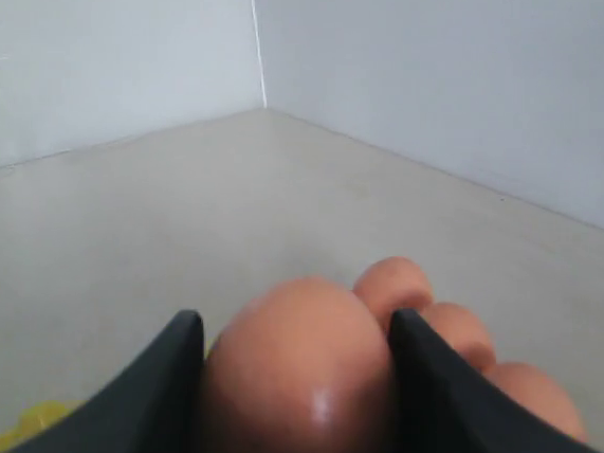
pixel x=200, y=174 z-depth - 64.6 centimeters
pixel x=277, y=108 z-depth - 85.1 centimeters
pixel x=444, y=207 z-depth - 49.7 centimeters
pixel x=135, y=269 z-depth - 44.2 centimeters
